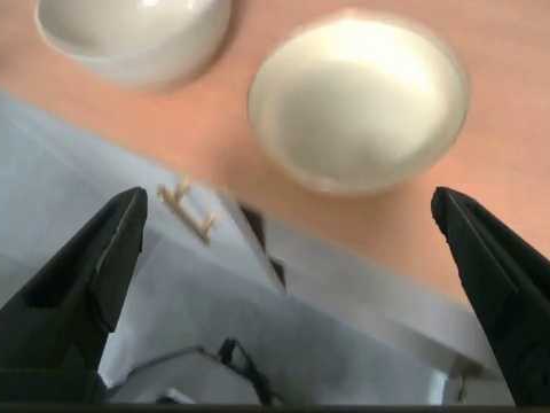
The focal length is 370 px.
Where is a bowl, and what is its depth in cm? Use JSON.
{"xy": [359, 93], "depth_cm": 28.1}
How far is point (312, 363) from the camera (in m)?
0.88
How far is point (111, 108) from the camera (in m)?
0.32
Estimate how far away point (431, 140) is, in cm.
25.2
